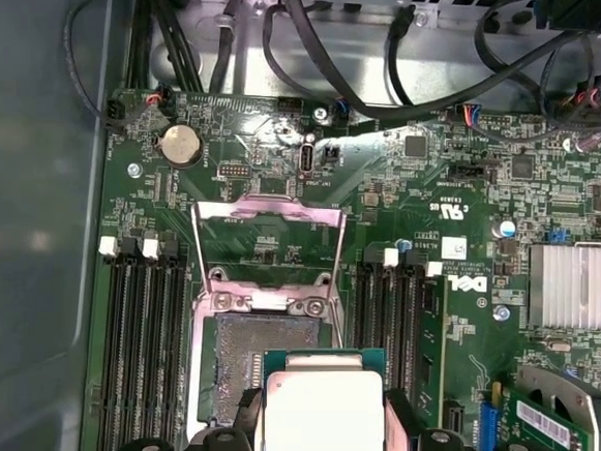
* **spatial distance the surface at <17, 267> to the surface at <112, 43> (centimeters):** 13
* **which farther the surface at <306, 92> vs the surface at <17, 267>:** surface at <306, 92>
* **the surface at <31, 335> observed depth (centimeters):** 16
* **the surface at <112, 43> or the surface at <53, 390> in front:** surface at <53, 390>
